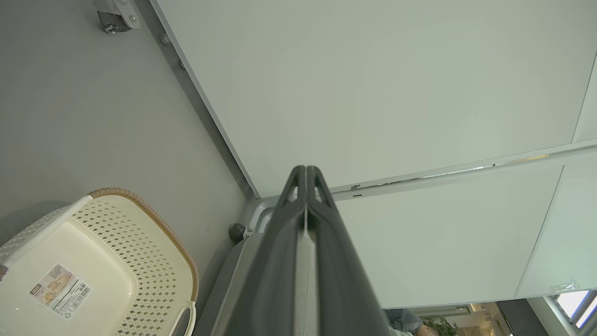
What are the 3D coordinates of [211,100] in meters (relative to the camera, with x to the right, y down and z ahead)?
(-0.287, -0.200, 0.745)

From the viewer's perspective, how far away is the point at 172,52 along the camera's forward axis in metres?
0.731

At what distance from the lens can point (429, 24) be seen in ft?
1.862

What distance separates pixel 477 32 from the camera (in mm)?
563

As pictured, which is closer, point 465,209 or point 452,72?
point 452,72

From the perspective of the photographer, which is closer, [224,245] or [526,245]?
[224,245]

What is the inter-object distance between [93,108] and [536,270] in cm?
181.7

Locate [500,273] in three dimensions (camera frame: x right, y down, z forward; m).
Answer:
(0.994, 0.557, 1.072)

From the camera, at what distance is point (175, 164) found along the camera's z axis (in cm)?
66.3

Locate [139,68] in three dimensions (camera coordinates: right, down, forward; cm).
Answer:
(-43.3, -25.2, 60.4)

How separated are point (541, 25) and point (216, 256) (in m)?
1.130

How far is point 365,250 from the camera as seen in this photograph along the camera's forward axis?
42.59 inches

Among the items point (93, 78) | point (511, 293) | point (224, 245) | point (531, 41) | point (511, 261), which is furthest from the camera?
point (511, 293)

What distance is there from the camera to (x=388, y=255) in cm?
108.0

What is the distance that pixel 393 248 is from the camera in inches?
41.55

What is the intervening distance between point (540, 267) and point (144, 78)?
5.909ft

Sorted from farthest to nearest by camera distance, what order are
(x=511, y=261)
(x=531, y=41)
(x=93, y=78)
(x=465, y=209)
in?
(x=511, y=261)
(x=465, y=209)
(x=531, y=41)
(x=93, y=78)

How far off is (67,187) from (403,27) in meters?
0.824

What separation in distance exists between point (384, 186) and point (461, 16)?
57.9 cm

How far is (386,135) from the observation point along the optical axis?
0.757 meters

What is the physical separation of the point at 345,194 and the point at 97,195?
77.3cm

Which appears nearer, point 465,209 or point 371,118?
point 371,118

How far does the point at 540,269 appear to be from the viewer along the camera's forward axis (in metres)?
1.033
